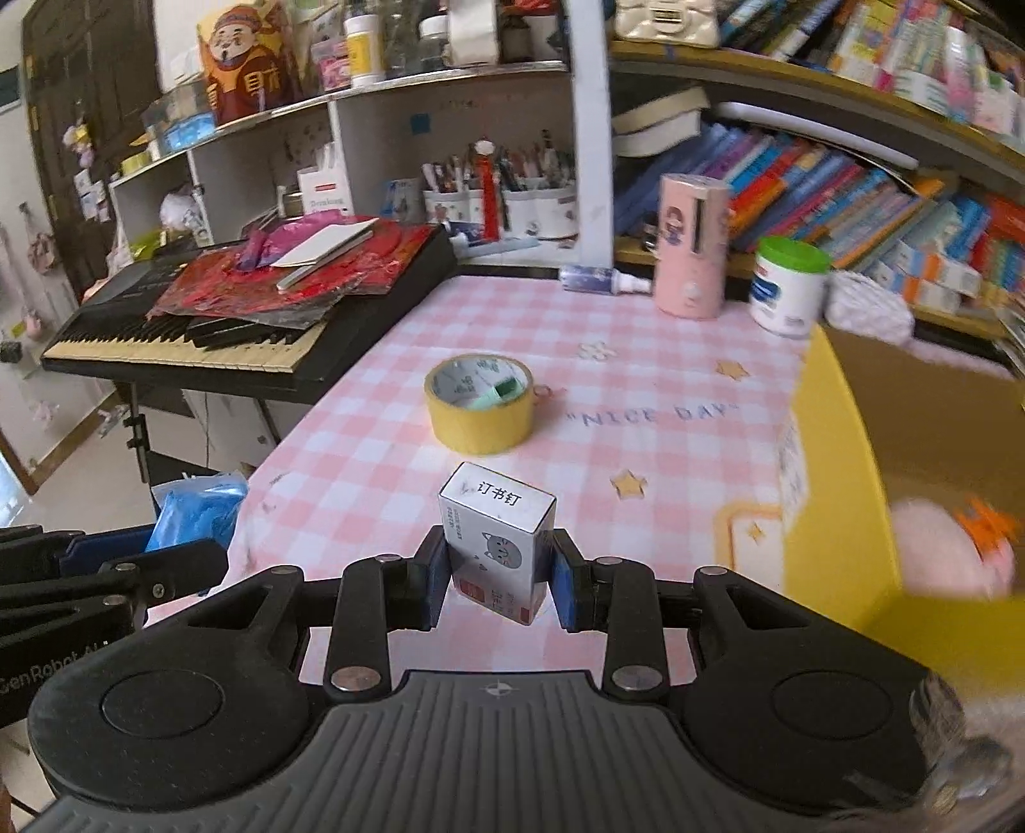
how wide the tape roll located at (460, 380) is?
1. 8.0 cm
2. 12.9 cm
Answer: 1.
